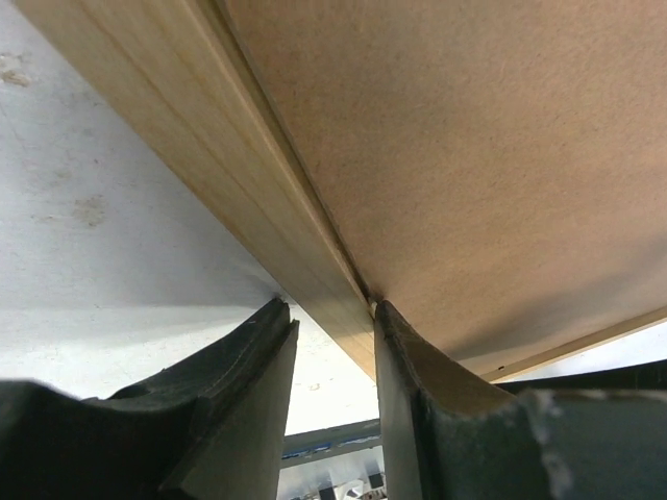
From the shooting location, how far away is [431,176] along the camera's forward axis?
10.9 centimetres

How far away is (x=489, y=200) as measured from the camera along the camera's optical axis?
0.125 meters

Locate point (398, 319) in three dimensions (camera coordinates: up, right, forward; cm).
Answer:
(-1.8, 1.7, 11.9)

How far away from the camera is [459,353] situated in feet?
0.841

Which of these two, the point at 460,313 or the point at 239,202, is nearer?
the point at 239,202

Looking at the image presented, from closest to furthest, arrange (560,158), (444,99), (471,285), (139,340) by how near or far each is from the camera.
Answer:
(444,99), (560,158), (139,340), (471,285)

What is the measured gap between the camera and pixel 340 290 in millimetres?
133

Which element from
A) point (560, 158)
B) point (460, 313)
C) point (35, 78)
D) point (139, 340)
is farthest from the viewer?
point (460, 313)

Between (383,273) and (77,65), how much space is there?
101 millimetres

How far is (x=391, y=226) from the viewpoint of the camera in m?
0.123

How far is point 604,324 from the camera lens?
30.6cm

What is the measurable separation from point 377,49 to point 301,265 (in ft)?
0.192

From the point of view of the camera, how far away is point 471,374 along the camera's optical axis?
0.275 ft

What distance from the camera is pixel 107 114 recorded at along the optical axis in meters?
0.075

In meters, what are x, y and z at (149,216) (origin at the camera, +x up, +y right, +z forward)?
(0.007, -0.040, 0.098)

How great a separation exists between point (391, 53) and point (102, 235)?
71 millimetres

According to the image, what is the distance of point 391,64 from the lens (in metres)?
0.079

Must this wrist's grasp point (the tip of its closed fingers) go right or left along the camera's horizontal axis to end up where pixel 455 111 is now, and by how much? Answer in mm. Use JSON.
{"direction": "right", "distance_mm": 27}

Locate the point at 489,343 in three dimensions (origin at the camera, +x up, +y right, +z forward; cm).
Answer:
(-5.3, 8.9, 25.5)

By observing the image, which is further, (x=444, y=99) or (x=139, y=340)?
(x=139, y=340)

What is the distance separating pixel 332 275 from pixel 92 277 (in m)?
0.061

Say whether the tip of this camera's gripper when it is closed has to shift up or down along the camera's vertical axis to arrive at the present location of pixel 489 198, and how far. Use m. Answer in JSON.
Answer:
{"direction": "up", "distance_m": 0.033}

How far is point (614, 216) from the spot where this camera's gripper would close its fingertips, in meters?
0.106

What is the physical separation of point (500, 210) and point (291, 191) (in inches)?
2.71

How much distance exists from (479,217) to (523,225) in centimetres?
2.2

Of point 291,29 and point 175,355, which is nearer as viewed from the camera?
point 291,29

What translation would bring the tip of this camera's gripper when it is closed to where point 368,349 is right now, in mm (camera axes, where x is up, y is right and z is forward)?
(-20, 15, 28)
